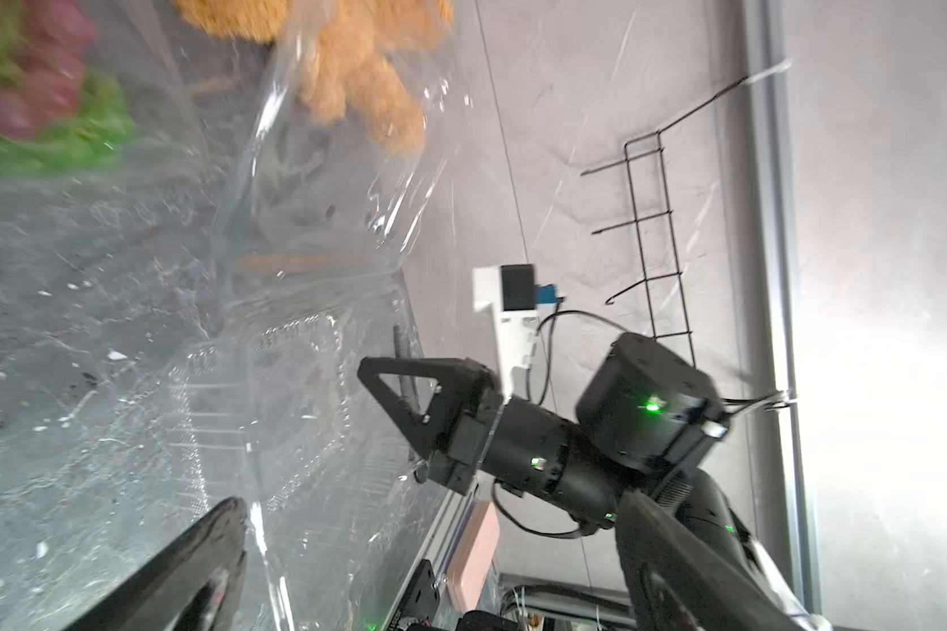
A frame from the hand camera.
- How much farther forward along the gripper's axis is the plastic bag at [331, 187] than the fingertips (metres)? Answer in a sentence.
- To be level with the plastic bag at [331, 187], the gripper must still advance 0.408 m.
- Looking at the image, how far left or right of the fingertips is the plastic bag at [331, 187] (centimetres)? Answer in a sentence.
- To be in line with the plastic bag at [331, 187], the fingertips should slide 12.3 cm to the left.
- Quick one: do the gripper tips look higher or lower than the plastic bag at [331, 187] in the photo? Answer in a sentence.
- In the photo, the gripper tips appear lower than the plastic bag at [331, 187].
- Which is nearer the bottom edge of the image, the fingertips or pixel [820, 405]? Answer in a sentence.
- The fingertips are closer to the bottom edge than pixel [820, 405].
